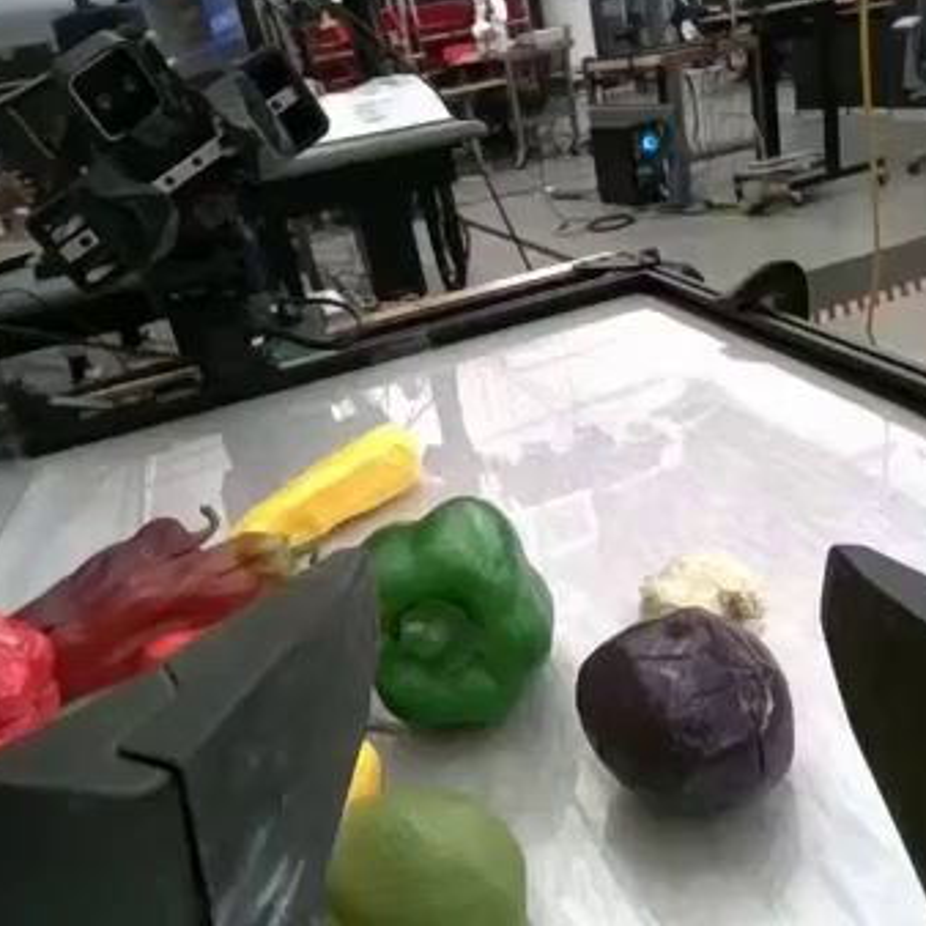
Rebuilding this photo as paper cutout layers, should the lime at column 431, row 858 be placed behind the yellow pepper at column 371, row 472?
Answer:
no
Cropping away the lower part of the picture bit by bit, which of the lime at column 431, row 858 or the yellow pepper at column 371, row 472 is the last to remain?
Answer:
the yellow pepper
If a waterline drawn on the image rose steadily from its bottom edge, which of the lime at column 431, row 858 or the yellow pepper at column 371, row 472 would it reach last?
Answer:
the yellow pepper
